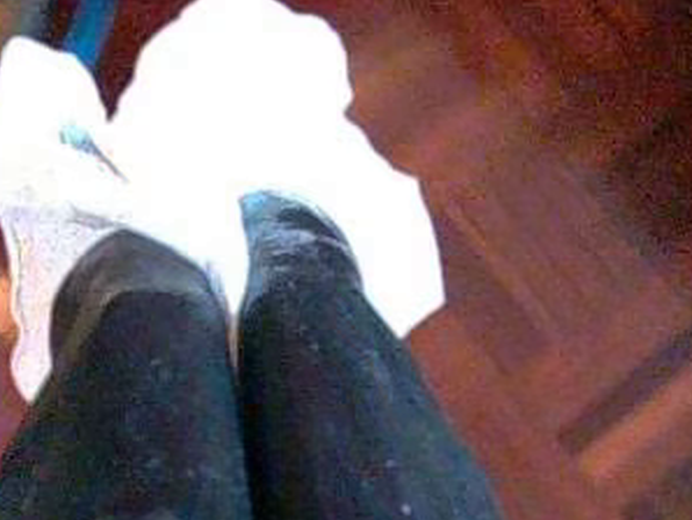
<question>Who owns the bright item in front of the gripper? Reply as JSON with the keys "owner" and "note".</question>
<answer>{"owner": null, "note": "The photo doesn't show who owns it, so I can't tell."}</answer>
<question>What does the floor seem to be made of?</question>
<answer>The floor seems to be made of wood.</answer>
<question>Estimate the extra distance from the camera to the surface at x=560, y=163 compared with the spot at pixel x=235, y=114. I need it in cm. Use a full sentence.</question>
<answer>The extra depth of the surface at x=560, y=163 over the spot at pixel x=235, y=114 is 59.5 cm.</answer>
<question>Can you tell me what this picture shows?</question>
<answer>Two dark gripper fingers reach toward a very bright, white, irregularly shaped item above a reddish-brown wooden floor, with a bit of something blue near the top left.</answer>
